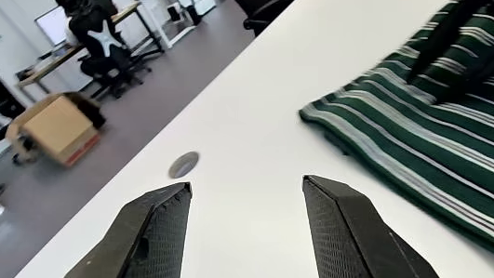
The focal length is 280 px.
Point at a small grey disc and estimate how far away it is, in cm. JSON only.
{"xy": [184, 165], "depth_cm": 43.0}
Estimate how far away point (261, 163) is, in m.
0.353
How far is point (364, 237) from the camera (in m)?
0.062
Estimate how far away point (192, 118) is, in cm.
53.1
